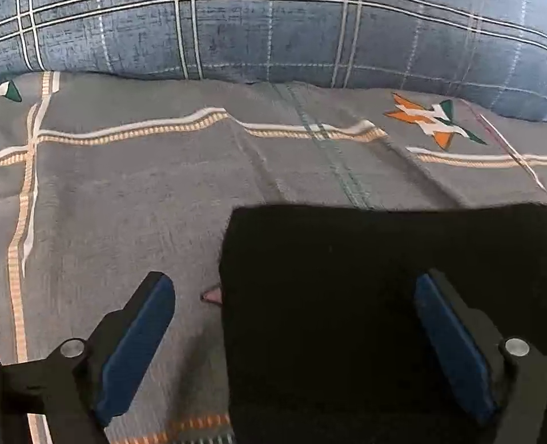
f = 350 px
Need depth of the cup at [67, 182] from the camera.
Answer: I don't see the cup anywhere in the frame.
